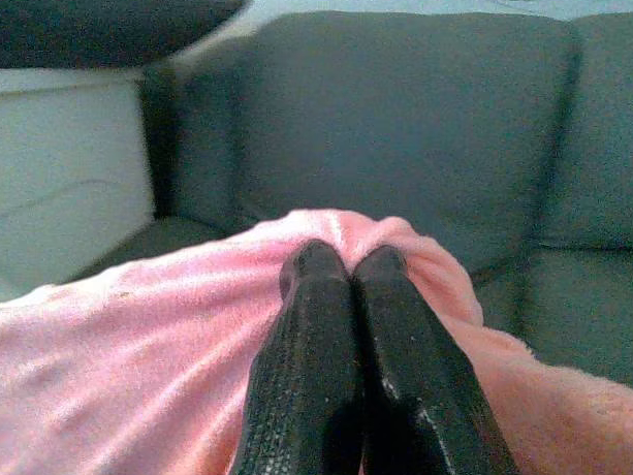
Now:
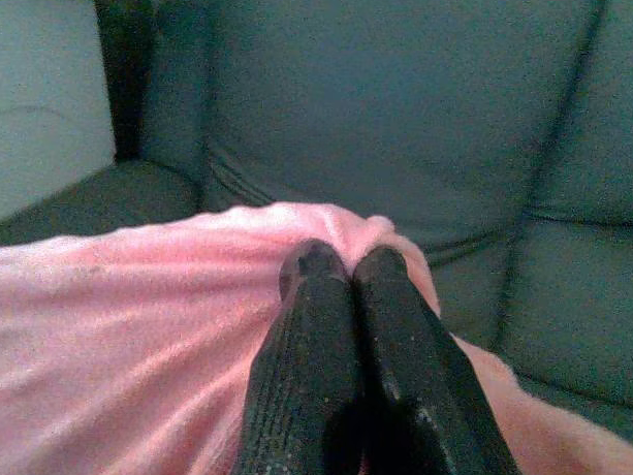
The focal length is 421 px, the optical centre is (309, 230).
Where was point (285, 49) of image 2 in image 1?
[301, 114]
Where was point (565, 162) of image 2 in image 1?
[560, 196]
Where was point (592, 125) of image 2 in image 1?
[580, 162]
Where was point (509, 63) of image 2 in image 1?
[500, 114]
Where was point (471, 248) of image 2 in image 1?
[482, 279]
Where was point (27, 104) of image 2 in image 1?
[83, 178]
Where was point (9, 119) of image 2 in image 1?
[70, 192]
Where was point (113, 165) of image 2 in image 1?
[152, 222]
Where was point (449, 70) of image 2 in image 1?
[447, 124]
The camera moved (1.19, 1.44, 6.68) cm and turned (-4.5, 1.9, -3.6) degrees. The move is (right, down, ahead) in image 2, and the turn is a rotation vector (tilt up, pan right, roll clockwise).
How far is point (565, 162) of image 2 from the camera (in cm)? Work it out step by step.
In image 1: (560, 196)
Lens distortion: small
Corrected for the turn = (560, 196) rotated by (4.5, -1.9, 3.6) degrees = (546, 179)
Disparity in x = 546 - 565 = -19 px
Pixels from centre = 546 - 309 = 237 px
Depth = (focal length * move right - pixels from centre * move ahead) / disparity = (421 * 1.19 - 237 * 6.68) / (-19) = (500.99 - 1583.16) / (-19) = -1082.17 / (-19) = 57.0 cm
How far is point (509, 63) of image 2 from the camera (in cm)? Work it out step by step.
In image 1: (500, 114)
Lens distortion: small
Corrected for the turn = (500, 114) rotated by (4.5, -1.9, 3.6) degrees = (496, 92)
Disparity in y = 92 - 63 = 29 px
Pixels from centre = 92 - 230 = -138 px
Depth = (focal length * move down - pixels from centre * move ahead) / disparity = (421 * 1.44 - (-138) * 6.68) / 29 = (606.24 - (-921.84)) / 29 = 1528.08 / 29 = 52.7 cm
